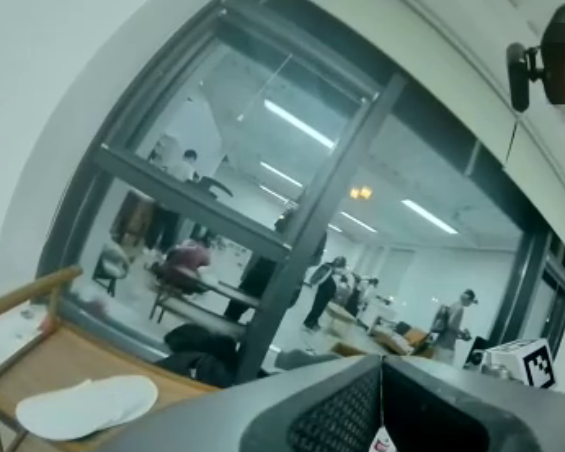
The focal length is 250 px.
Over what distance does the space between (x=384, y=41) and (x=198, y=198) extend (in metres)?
1.110

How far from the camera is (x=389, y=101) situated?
1.022m

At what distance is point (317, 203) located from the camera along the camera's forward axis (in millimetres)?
985

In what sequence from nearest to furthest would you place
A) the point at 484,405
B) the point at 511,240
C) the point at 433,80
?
the point at 484,405 < the point at 433,80 < the point at 511,240

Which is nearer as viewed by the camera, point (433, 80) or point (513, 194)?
point (433, 80)

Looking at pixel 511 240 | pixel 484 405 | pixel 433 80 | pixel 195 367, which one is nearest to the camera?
pixel 484 405

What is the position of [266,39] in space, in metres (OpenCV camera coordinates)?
(-0.123, -0.818, 1.003)

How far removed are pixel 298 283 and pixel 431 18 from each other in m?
1.598

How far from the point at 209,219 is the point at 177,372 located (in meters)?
0.557

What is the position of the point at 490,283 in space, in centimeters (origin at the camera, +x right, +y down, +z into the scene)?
(160.9, 46.4, 144.3)

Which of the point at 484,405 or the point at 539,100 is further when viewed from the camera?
the point at 539,100

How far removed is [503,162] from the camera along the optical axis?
1050mm

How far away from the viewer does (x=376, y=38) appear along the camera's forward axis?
3.245ft

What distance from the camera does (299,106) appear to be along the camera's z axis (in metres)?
1.174

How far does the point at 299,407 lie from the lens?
65mm

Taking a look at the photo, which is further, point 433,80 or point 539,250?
point 539,250

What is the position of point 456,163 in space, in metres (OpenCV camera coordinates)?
(1.107, -0.439, 1.321)

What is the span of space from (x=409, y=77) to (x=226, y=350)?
1.564 m

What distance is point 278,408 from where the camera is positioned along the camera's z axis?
65mm

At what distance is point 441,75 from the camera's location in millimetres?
1023

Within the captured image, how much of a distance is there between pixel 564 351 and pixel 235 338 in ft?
8.934

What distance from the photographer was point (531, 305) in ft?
3.659

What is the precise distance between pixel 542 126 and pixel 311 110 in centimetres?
159.2
